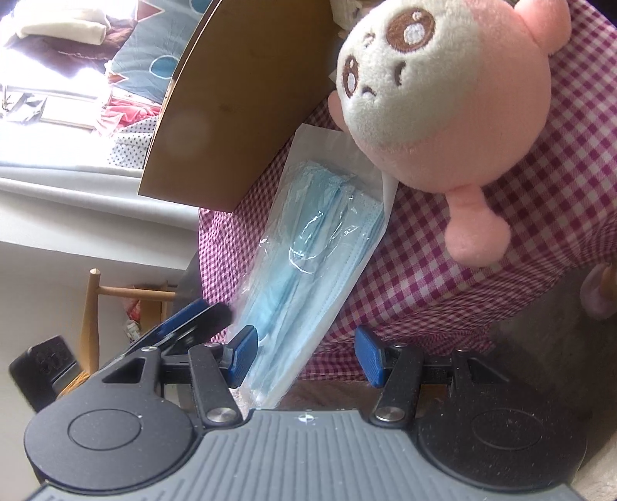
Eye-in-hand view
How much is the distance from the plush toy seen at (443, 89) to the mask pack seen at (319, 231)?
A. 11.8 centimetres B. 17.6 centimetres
A
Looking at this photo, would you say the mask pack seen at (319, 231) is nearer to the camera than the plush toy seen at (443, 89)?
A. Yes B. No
B
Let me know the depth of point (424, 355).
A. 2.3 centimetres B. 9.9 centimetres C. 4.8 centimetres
B
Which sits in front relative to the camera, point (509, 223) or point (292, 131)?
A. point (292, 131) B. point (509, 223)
B
